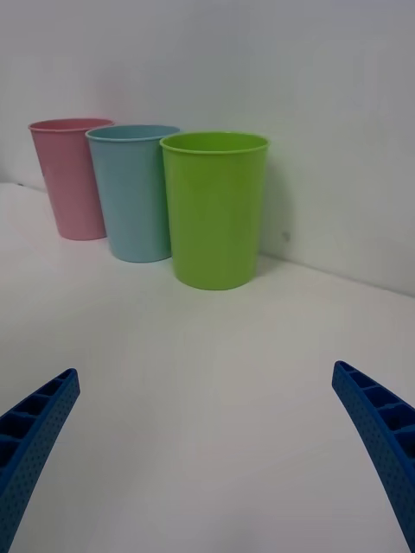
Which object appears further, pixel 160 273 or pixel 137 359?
pixel 160 273

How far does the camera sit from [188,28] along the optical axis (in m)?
0.55

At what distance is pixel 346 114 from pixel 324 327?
31.2 centimetres

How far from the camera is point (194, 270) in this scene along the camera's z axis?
558 millimetres

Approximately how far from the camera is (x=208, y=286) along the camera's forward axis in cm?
56.4

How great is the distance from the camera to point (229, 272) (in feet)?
1.81

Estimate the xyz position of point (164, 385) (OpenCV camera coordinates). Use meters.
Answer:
(-0.046, 0.125, 0.398)

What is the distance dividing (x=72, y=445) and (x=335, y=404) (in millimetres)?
280

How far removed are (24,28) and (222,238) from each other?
2.262 ft

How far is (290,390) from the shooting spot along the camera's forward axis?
39.2 centimetres

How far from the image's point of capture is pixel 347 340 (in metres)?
0.46

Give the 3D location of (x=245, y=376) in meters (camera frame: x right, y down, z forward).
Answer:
(0.050, 0.117, 0.410)

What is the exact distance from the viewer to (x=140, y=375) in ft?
1.35

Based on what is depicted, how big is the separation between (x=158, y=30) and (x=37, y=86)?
0.39 m

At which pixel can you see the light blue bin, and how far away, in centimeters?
(132, 190), 56.7 centimeters

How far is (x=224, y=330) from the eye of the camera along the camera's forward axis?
48.2cm

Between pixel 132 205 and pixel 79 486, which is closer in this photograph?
pixel 79 486

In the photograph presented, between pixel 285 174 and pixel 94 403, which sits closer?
pixel 94 403
